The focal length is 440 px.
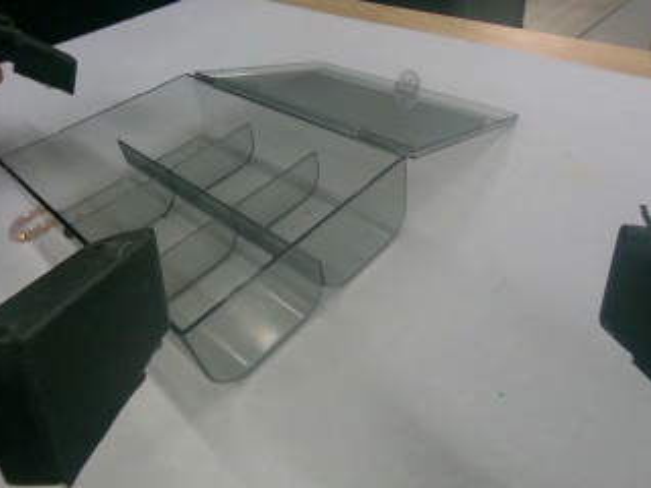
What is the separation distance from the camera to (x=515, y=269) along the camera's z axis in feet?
0.652

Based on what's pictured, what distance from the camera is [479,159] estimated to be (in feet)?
0.860

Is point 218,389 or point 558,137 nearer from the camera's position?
point 218,389

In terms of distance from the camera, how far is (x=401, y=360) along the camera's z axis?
17.4 centimetres

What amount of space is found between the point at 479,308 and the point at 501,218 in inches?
2.38

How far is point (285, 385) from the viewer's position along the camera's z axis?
6.84 inches

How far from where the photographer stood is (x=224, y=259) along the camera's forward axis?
0.742ft

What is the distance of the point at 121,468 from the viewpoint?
6.30 inches

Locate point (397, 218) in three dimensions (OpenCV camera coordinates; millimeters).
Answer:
(36, -12, 215)

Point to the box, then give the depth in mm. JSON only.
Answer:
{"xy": [226, 222], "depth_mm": 229}

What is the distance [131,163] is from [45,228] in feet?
0.204

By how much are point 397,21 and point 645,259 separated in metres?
0.503

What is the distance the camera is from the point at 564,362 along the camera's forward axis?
163 millimetres

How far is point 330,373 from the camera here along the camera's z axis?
175mm

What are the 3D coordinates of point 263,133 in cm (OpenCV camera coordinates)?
(-3.7, -6.7, 27.2)

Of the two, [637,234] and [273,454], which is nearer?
[637,234]

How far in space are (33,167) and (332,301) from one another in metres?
0.187

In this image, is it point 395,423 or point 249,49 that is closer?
point 395,423
